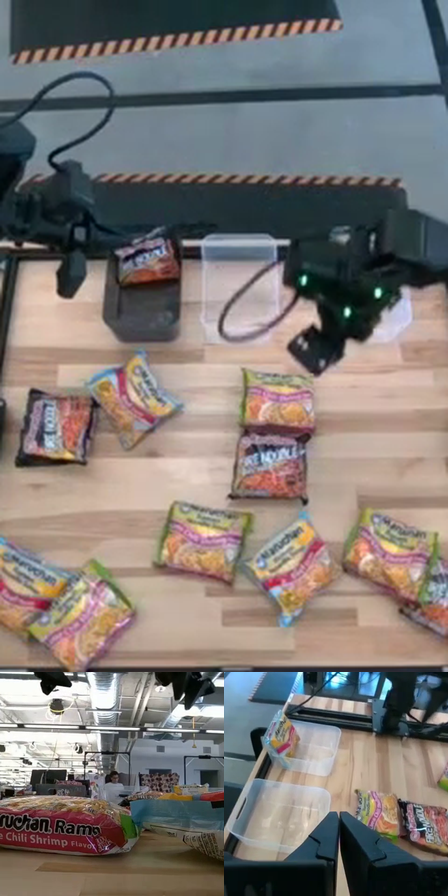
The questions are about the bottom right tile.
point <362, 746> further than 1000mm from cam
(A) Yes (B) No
B
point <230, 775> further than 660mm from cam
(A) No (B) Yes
B
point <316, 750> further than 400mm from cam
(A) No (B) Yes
B
